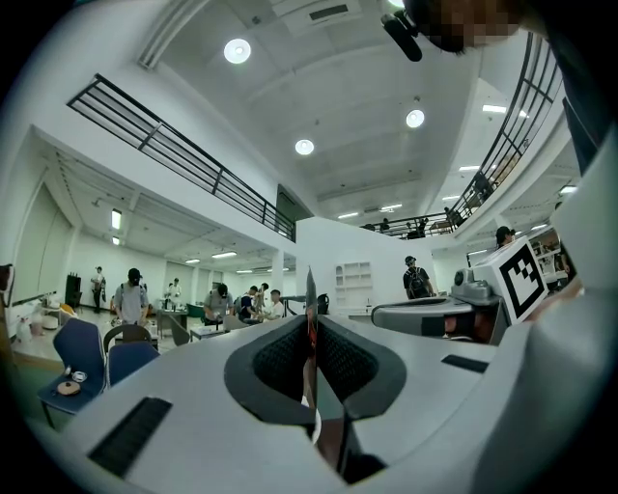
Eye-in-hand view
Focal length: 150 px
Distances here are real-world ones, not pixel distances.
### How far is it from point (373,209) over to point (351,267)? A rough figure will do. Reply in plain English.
distance from point (373,209) to point (351,267) is roughly 6.5 m

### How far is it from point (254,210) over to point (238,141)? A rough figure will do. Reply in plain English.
distance from point (254,210) to point (238,141) is roughly 2.2 m

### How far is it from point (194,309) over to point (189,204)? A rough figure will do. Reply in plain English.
distance from point (194,309) to point (189,204) is roughly 7.6 m

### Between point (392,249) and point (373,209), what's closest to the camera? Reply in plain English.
Weighing point (392,249) against point (373,209) for camera distance, the nearer is point (392,249).

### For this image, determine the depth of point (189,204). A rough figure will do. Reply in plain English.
From where the picture was taken, point (189,204) is about 2.0 m away.

